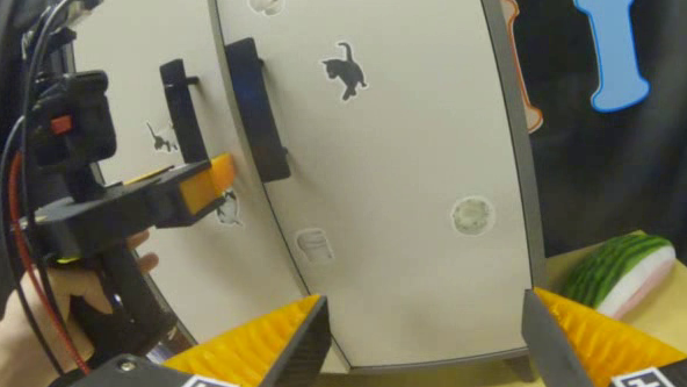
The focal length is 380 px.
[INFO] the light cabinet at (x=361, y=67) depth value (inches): 13
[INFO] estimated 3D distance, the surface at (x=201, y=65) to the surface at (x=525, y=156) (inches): 13
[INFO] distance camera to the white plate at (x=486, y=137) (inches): can't see any white plate
